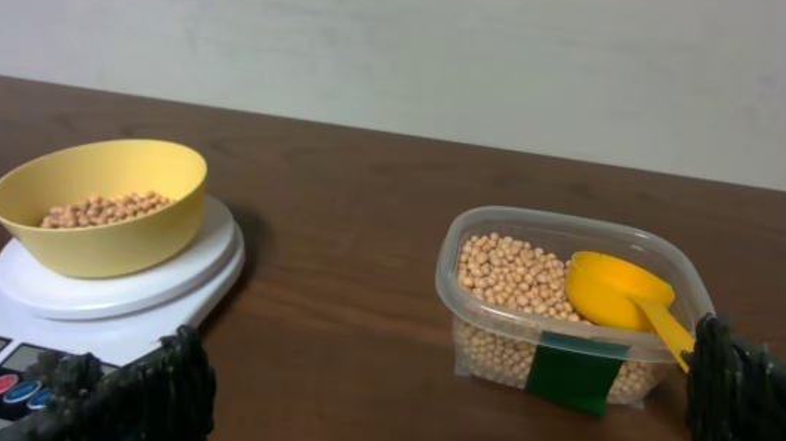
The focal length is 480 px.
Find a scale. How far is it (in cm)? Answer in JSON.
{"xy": [42, 311], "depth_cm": 28.1}
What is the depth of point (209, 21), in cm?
58.7
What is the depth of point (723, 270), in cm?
43.7
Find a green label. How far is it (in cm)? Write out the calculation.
Position in the image: (572, 373)
Edge pixels: (535, 358), (611, 381)
Size in the image = sqrt((611 - 535)**2 + (381 - 358)**2) = 79 px
Actual size ~ 4.4 cm
Distance from the camera = focal length * actual size / size in the image = 480 * 4.4 / 79 = 26.7 cm
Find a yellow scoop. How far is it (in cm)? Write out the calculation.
Position in the image: (617, 295)
Edge pixels: (570, 270), (687, 331)
Size in the image = sqrt((687 - 570)**2 + (331 - 270)**2) = 132 px
Actual size ~ 7.4 cm
Distance from the camera = focal length * actual size / size in the image = 480 * 7.4 / 132 = 26.9 cm
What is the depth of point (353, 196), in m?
0.485
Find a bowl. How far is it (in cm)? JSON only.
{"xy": [111, 169], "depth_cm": 34.5}
